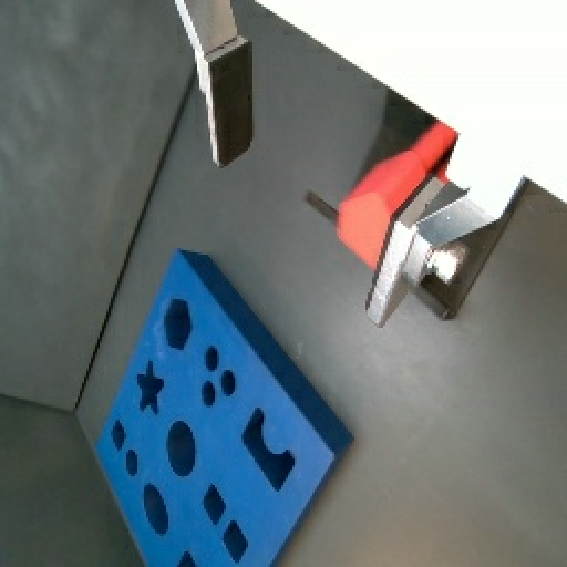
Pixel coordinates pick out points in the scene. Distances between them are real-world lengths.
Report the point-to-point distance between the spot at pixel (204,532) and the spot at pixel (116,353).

254 millimetres.

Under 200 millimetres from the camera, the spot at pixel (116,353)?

No.

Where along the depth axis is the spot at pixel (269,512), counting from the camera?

303 millimetres.

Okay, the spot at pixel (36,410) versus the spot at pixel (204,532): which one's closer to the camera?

The spot at pixel (204,532).

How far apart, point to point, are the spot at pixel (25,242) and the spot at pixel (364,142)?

438 millimetres.

